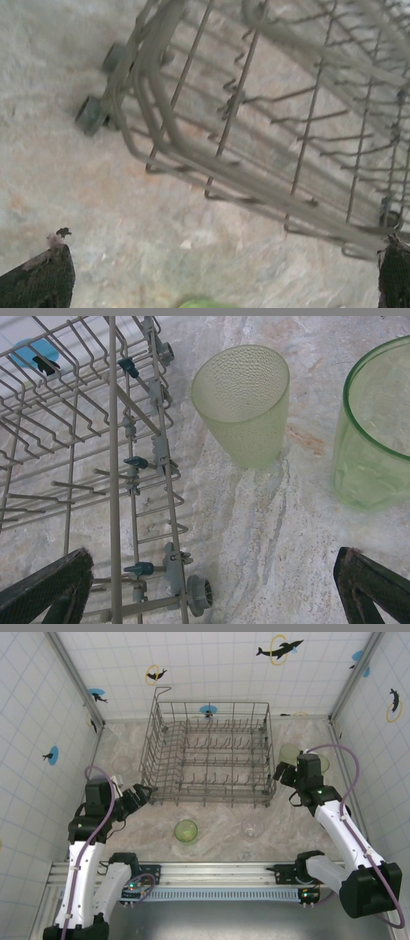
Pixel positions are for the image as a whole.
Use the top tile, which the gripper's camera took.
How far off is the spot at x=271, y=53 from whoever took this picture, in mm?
402 millimetres

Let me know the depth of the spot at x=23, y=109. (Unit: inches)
9.8 inches

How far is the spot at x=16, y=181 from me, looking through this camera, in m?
0.243 metres

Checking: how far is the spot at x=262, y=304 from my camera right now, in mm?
359 millimetres

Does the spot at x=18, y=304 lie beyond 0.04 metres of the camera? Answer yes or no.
yes

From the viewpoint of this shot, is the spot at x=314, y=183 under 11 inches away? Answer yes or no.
no

